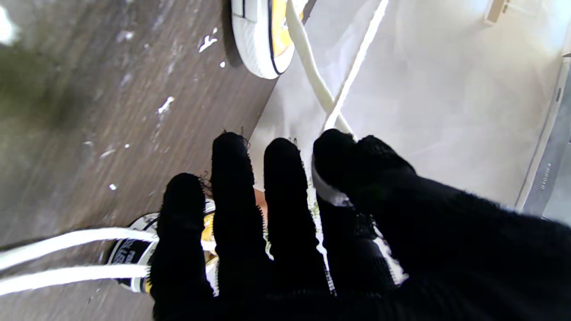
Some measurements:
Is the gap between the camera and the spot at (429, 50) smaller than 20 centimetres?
No

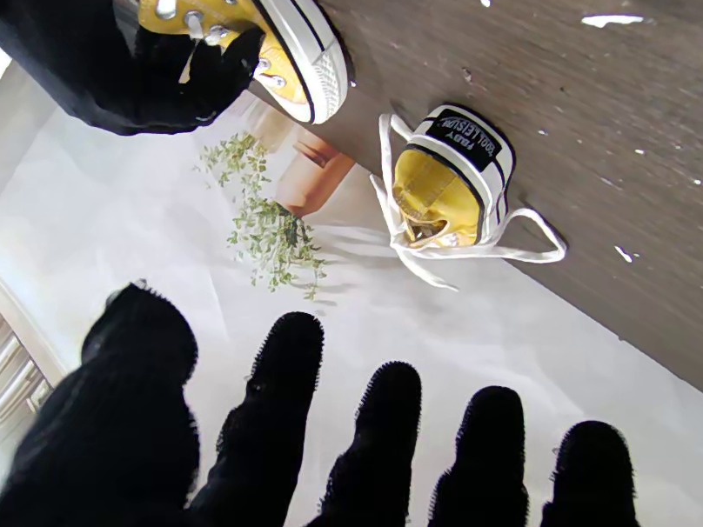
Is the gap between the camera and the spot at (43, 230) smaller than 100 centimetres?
Yes

